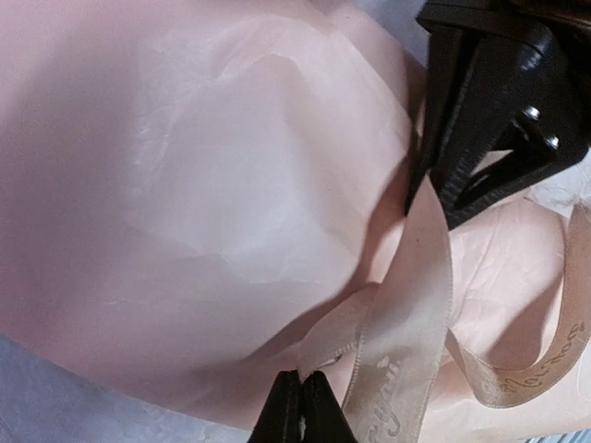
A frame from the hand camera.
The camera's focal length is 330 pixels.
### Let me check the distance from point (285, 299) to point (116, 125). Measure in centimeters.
That's roughly 11.0 centimeters.

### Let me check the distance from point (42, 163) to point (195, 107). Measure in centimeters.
That's roughly 8.1 centimeters.

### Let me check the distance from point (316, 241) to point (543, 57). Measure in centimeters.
That's roughly 11.1 centimeters.

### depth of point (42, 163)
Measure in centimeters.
Around 12.0 centimeters.

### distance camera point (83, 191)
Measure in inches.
Estimated at 5.0 inches.

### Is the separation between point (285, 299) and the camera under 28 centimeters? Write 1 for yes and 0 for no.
1

